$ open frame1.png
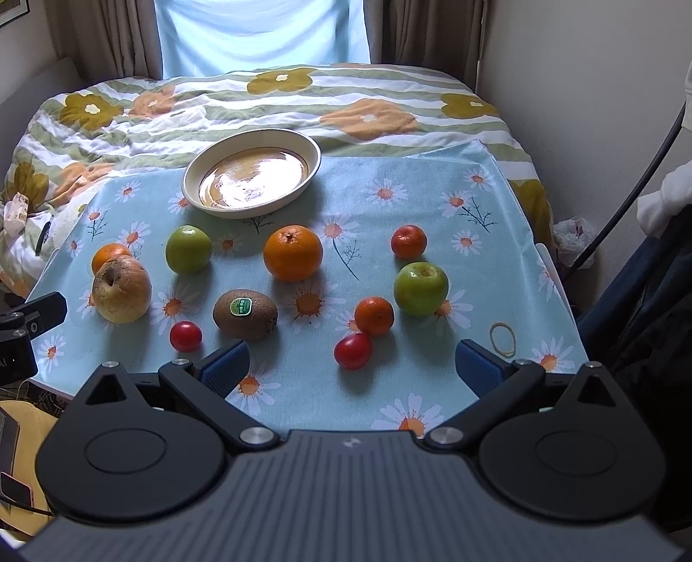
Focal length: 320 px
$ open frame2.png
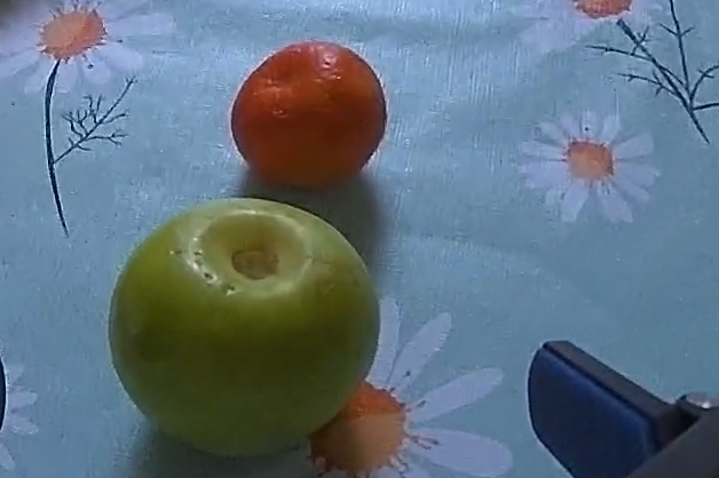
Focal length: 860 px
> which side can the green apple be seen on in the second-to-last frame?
Left.
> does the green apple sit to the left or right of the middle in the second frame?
Left.
